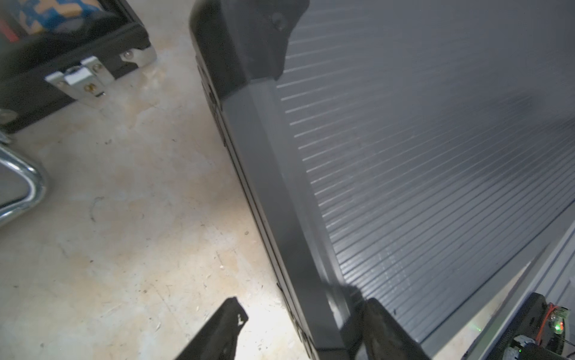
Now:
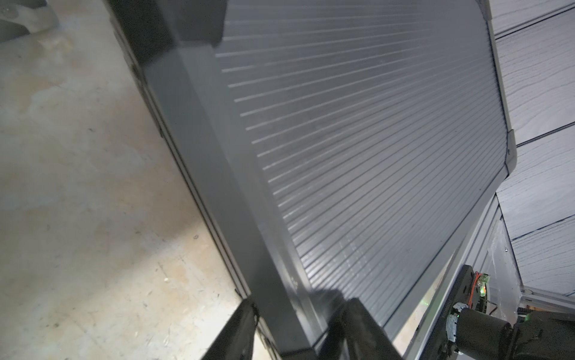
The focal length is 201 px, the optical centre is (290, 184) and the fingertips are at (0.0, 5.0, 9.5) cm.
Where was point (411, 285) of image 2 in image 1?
[456, 307]
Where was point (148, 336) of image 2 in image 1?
[206, 312]
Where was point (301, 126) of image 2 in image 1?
[348, 143]
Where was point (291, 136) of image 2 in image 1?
[338, 152]
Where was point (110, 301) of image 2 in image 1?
[180, 278]
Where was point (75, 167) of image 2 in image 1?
[161, 170]
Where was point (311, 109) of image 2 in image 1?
[359, 126]
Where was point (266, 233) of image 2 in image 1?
[310, 238]
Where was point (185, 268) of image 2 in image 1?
[237, 258]
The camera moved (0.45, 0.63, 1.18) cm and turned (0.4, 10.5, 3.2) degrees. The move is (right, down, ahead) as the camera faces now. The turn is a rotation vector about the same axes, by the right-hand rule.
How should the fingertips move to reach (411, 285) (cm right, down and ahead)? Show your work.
Match in image 1: (456, 307)
Lens distortion: small
Corrected for the turn = (456, 307) rotated by (-0.4, -10.5, -3.2) degrees = (408, 287)
Shift in x = 408 - 411 = -3 px, too small to triangulate
Estimated depth ≈ 10.9 cm
Right of the camera ≈ 6.5 cm
Down from the camera ≈ 5.1 cm
Offset = (right, down, depth) - fingertips = (6.5, 5.1, 10.9) - (0.0, 5.0, 9.5) = (6.5, 0.1, 1.4) cm
Would closing now pinch that exact spot? no
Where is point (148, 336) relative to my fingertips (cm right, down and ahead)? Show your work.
Match in image 1: (206, 312)
Lens distortion: small
Corrected for the turn = (206, 312) rotated by (-0.4, -10.5, -3.2) degrees = (167, 333)
Shift in x = 167 - 148 = 19 px
Pixels from centre = 167 - 290 = -123 px
Depth = (focal length * move right - pixels from centre * move ahead) / shift = (201 * 0.45 - (-123) * 1.18) / 19 = (90.45 - (-145.14)) / 19 = 235.59 / 19 = 12.4 cm
Right of the camera ≈ -8.8 cm
Down from the camera ≈ 8.8 cm
Offset = (right, down, depth) - fingertips = (-8.8, 8.8, 12.4) - (0.0, 5.0, 9.5) = (-8.8, 3.8, 2.9) cm
Would closing now pinch that exact spot? no
